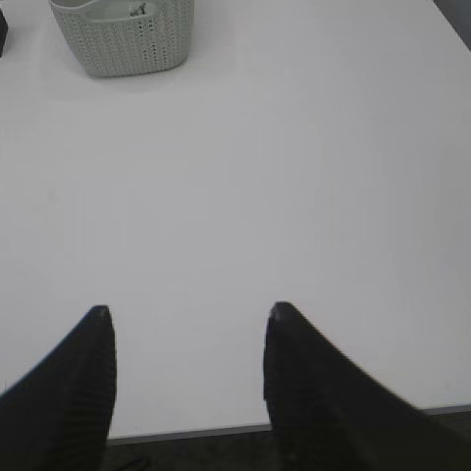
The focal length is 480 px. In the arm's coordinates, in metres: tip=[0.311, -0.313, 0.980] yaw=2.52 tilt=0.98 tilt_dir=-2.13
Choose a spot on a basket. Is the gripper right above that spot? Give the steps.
Basket: at (118, 38)
Where the gripper would land: (213, 439)
Offset right in the picture ≈ -0.082 m
Offset up in the picture ≈ 0.378 m
Picture right, in the arm's axes = (cos(yaw), sin(yaw)) = (cos(2.52), sin(2.52)) = (-0.813, 0.582)
Picture up, in the arm's axes = (-sin(yaw), cos(yaw)) = (-0.582, -0.813)
Move = offset right * picture right + offset up * picture up = -0.082 * (-0.813, 0.582) + 0.378 * (-0.582, -0.813) = (-0.153, -0.355) m
New position = tip + move = (0.311, -0.313) + (-0.153, -0.355) = (0.158, -0.668) m
Length of the move = sqrt((-0.153)^2 + (-0.355)^2) = 0.387 m
Lined up (within 0.02 m)? 0.387 >= 0.02, so no
